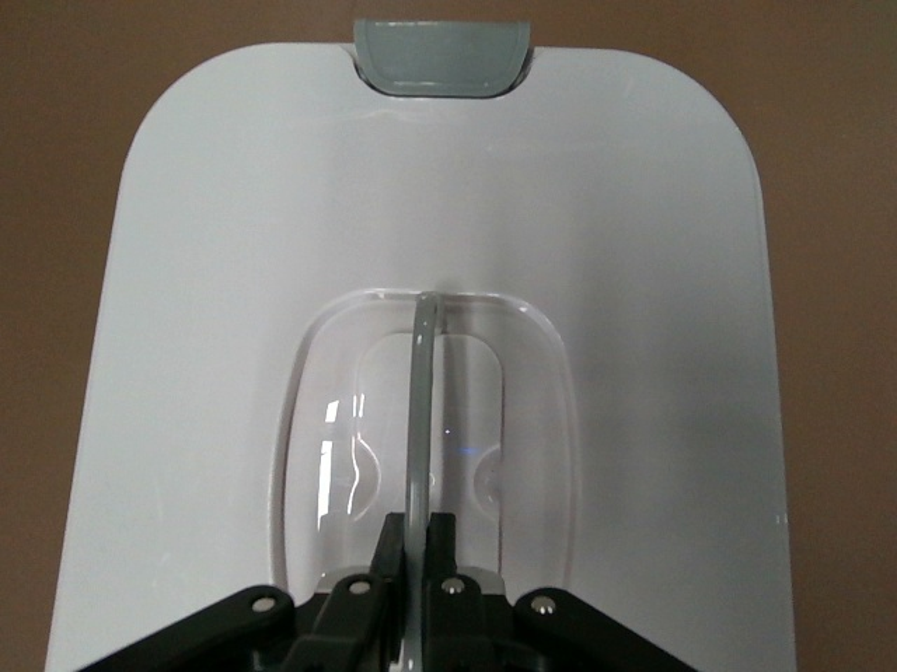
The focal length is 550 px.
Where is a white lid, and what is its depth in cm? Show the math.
Location: (254, 252)
Endpoints: (91, 357), (775, 357)
Apparent size = 775 - 91 = 684 px
Real size ≈ 23.7 cm
Depth = focal length × real size / apparent size = 550 × 23.7 / 684 = 19.1 cm
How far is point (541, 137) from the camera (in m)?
0.21
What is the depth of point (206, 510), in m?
0.18
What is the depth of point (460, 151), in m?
0.21
